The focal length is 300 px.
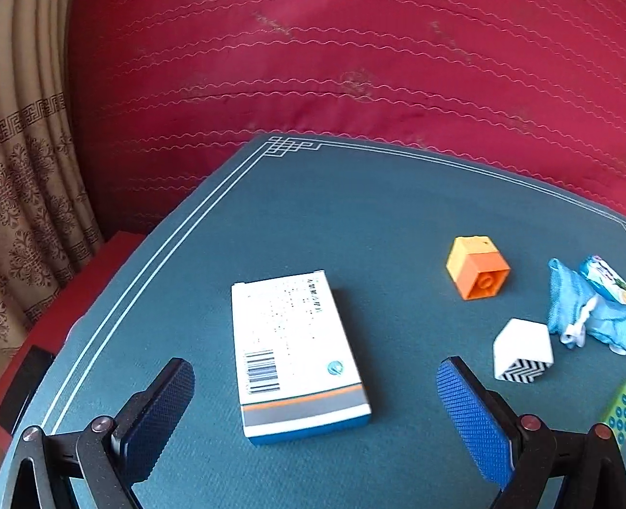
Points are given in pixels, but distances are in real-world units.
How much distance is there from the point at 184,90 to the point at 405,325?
0.577 m

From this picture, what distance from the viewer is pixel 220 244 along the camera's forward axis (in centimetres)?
25.7

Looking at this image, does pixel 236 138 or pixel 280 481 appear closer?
pixel 280 481

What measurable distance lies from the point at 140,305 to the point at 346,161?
0.296 meters

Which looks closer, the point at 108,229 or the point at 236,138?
the point at 236,138

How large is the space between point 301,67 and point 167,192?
405 millimetres

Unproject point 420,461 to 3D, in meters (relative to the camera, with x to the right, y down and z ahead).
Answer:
(0.057, 0.109, 0.123)

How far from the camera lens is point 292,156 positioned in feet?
1.280

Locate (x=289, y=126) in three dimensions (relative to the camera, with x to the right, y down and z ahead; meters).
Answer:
(-0.044, -0.238, 0.521)

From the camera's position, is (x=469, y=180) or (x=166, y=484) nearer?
(x=166, y=484)

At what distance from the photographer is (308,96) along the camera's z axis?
48.4 cm

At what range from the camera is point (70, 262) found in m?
0.590

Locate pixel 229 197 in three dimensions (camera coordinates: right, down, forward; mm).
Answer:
(-91, -63, 315)

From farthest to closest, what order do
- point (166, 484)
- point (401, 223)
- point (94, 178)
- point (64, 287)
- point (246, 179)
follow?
point (94, 178) > point (64, 287) > point (246, 179) > point (401, 223) > point (166, 484)

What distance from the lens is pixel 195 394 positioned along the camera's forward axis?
155 mm

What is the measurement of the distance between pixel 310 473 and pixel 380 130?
1.697 ft

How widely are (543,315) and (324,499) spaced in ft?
0.703

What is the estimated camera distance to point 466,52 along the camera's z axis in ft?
1.280

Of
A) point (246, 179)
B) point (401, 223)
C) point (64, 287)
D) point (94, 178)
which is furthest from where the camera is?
point (94, 178)

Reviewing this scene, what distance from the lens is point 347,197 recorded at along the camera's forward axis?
31.0cm

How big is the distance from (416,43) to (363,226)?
0.389 meters

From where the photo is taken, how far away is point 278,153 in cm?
39.8

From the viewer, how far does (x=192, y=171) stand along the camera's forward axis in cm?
59.3
